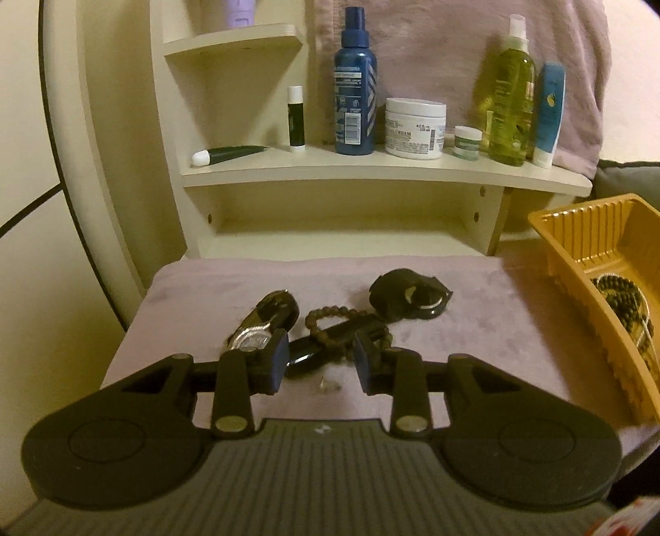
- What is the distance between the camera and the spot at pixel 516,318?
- Estimated at 22.2cm.
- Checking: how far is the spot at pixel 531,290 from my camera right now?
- It's 25.0cm away.
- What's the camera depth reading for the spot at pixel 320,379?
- 18.7cm from the camera.
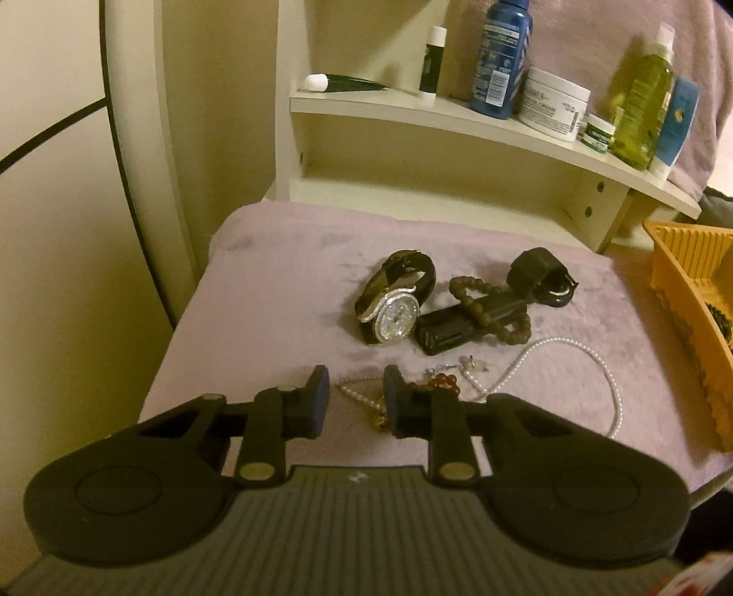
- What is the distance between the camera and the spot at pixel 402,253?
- Estimated at 21.9cm.
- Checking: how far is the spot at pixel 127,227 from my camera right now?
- It's 32.9cm away.
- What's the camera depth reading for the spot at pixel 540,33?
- 21.3cm from the camera.
